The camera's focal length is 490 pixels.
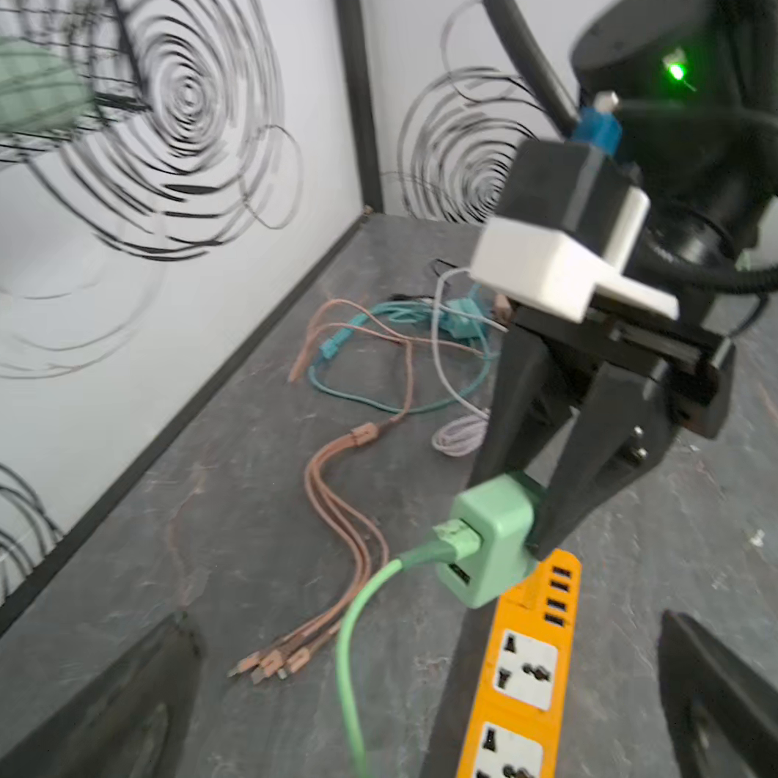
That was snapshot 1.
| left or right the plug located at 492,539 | Right |
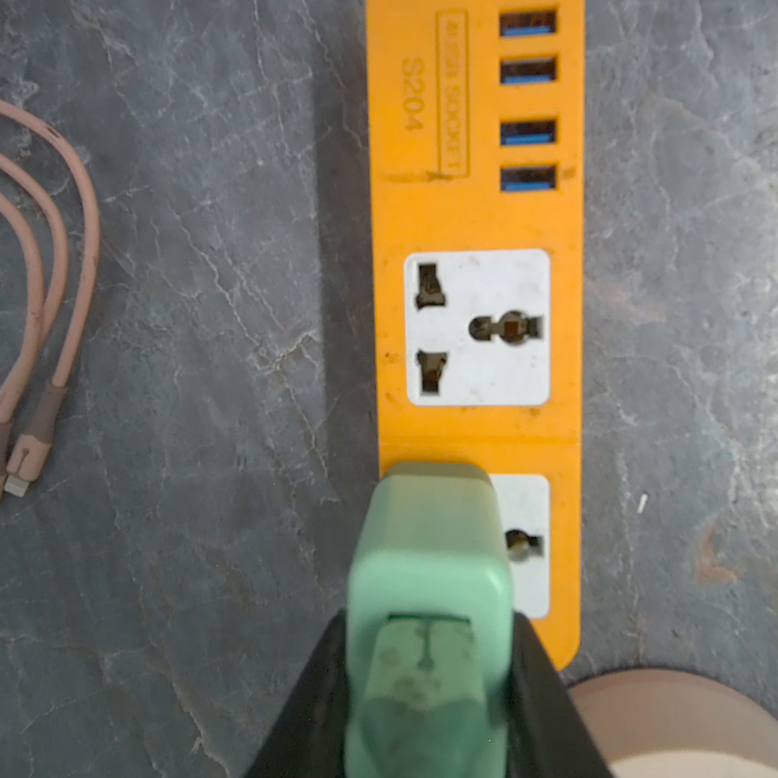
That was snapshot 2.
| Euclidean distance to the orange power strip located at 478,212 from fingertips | 8.4 cm |
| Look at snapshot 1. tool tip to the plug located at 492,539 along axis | 7.7 cm |
